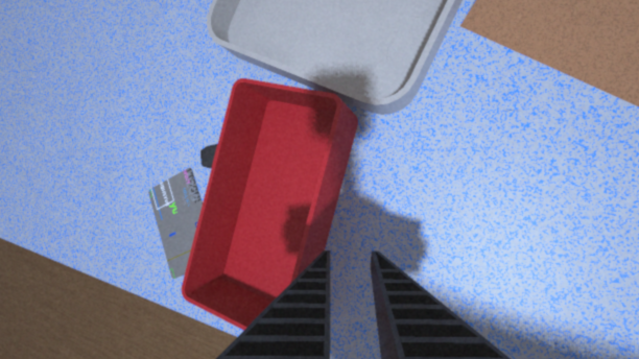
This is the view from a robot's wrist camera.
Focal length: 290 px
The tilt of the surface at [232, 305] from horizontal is 90°.
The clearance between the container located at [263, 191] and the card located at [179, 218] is 7 mm.
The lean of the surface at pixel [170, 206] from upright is 90°.
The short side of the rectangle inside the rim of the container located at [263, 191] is 75 mm.
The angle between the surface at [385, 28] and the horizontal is 0°.
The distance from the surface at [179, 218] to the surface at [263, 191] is 90 mm.
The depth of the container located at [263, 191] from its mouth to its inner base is 40 mm.
